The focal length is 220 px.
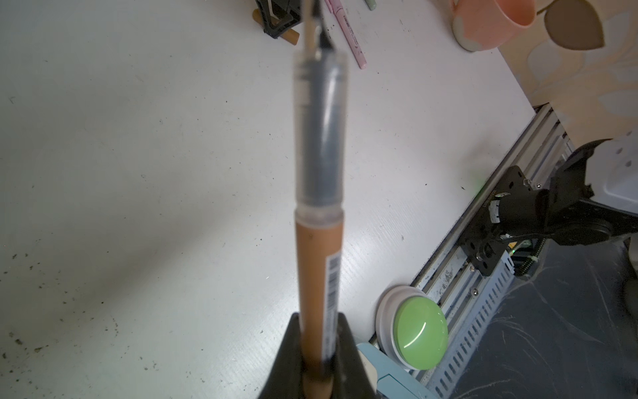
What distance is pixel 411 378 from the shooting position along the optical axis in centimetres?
23.4

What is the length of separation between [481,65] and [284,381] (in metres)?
0.551

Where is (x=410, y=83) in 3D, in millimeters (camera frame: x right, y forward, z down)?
(143, 346, -168)

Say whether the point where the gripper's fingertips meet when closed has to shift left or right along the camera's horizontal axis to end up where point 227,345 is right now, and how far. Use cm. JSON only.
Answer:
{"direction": "left", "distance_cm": 8.8}

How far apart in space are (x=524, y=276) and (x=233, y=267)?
0.455 metres

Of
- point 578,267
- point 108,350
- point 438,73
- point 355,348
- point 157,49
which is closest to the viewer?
point 355,348

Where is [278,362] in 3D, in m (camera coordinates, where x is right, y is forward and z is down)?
(-0.012, 0.067, 0.046)

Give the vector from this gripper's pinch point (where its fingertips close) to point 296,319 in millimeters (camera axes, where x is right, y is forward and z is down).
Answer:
(-8, -9, -8)

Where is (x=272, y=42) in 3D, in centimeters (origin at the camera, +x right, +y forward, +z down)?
(-5.7, 27.7, -18.3)

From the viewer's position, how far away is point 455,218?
1.114 feet

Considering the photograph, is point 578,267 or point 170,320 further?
point 578,267

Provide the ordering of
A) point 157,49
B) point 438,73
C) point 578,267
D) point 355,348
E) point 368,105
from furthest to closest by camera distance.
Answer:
point 578,267
point 438,73
point 368,105
point 157,49
point 355,348

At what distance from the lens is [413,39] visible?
363 millimetres

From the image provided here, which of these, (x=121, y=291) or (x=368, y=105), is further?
(x=368, y=105)

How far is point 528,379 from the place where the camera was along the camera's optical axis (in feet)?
1.106

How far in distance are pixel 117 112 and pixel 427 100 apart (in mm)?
399

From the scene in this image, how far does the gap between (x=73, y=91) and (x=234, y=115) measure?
138 mm

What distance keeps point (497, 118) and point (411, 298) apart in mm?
363

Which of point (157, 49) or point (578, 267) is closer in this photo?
point (157, 49)

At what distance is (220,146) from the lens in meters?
0.239

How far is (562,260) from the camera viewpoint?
1.339 feet

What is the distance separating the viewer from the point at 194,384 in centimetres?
20.3

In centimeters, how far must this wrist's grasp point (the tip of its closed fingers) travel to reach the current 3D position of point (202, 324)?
17.1

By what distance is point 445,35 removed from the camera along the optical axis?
1.285ft

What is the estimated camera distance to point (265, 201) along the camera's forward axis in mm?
247

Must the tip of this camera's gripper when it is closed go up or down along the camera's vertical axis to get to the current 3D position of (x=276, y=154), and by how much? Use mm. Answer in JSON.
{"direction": "up", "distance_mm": 99}

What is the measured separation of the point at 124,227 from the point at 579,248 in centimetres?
72.8
